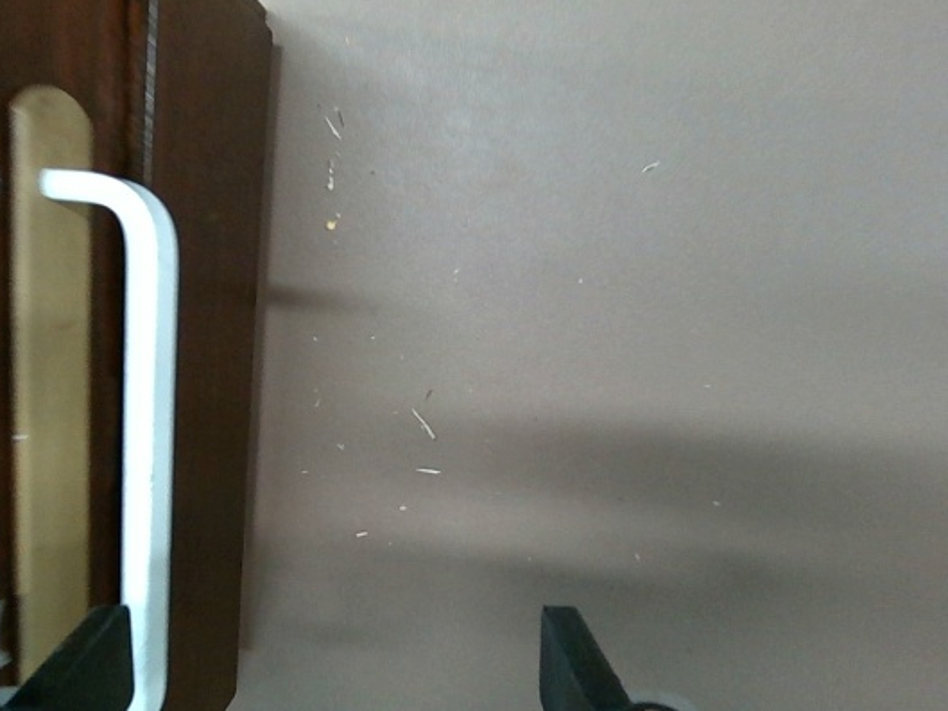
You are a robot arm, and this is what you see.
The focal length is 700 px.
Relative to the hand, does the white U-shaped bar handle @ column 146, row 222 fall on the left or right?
Left.

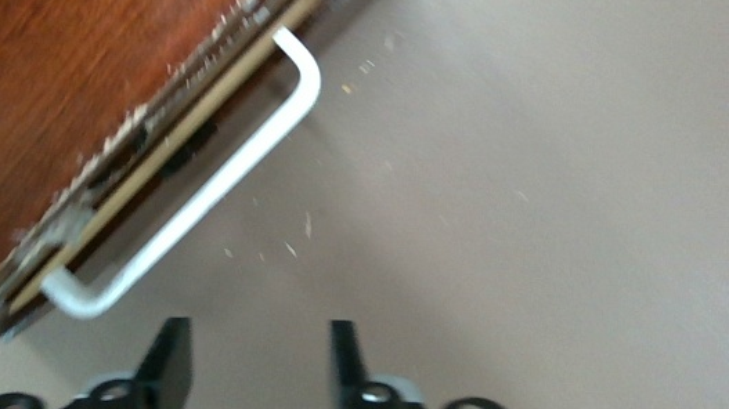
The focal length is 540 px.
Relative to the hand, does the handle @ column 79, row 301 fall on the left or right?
Left.

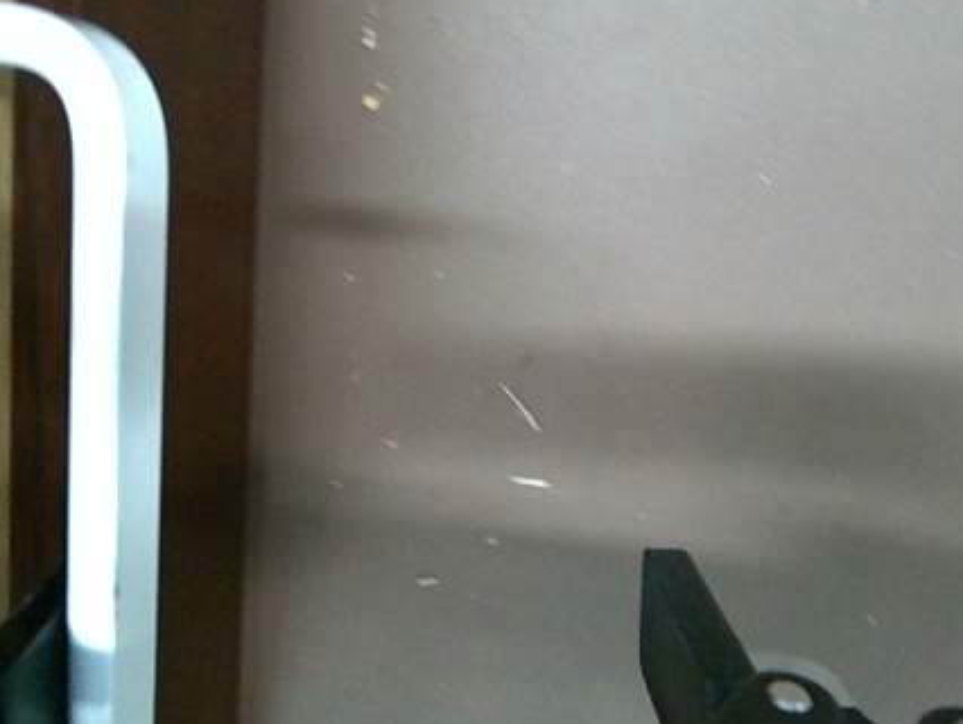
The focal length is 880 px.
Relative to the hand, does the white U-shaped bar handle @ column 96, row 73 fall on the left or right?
Left.

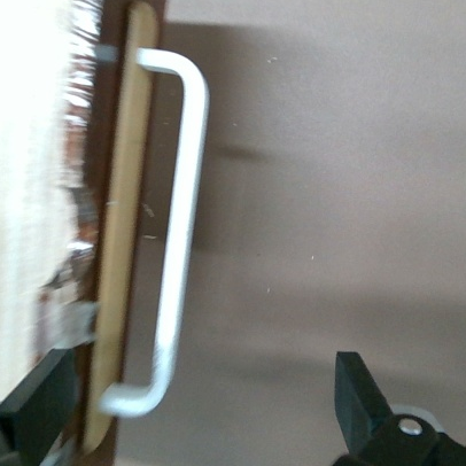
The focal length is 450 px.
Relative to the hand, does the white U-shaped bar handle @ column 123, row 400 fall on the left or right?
Left.

